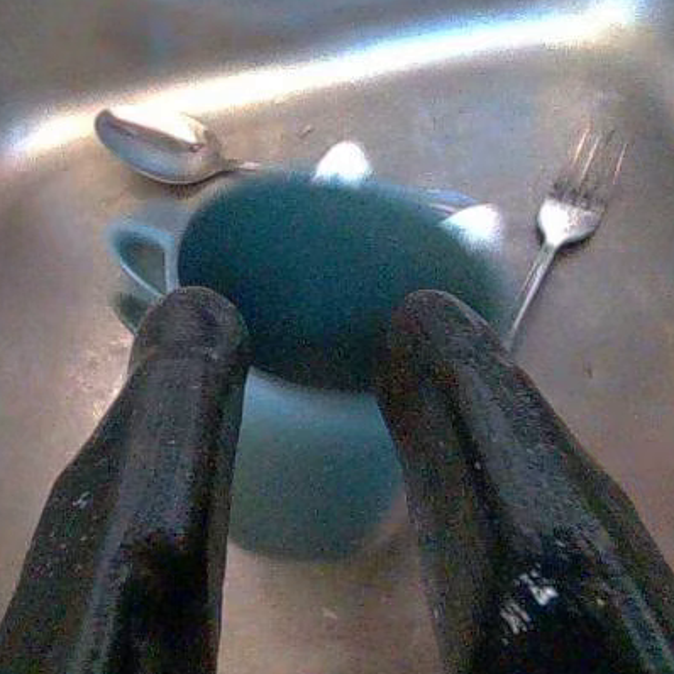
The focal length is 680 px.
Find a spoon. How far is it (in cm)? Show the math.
Location: (171, 148)
Edges: (95, 128), (256, 169)
Size in pixels = √((256 - 95)² + (169 - 128)²) = 166 px
Real size ≈ 8.3 cm
Depth = focal length × real size / size in pixels = 680 × 8.3 / 166 = 34.0 cm
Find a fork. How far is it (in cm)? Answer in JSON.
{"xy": [573, 207], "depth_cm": 27.2}
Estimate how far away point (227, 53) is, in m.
0.32
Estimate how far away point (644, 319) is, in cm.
24.4
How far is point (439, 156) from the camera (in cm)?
30.2
